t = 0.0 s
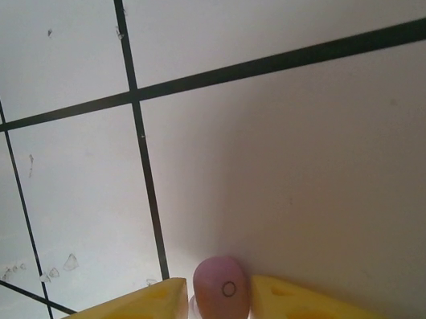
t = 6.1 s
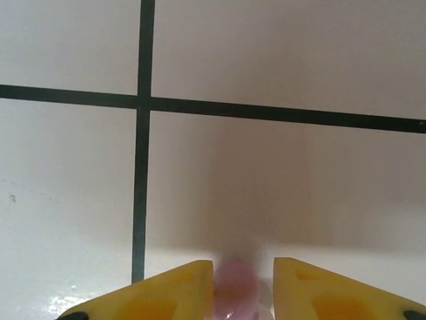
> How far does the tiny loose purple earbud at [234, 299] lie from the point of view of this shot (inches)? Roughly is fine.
4 inches
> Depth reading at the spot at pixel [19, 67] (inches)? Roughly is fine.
4 inches
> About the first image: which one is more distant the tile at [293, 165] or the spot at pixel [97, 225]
the spot at pixel [97, 225]
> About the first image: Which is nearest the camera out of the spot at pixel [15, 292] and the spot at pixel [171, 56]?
the spot at pixel [171, 56]
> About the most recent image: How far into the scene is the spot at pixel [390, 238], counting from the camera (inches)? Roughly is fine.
4 inches
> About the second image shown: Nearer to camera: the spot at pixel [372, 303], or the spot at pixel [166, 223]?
the spot at pixel [372, 303]
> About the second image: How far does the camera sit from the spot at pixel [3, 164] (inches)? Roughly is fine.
4 inches
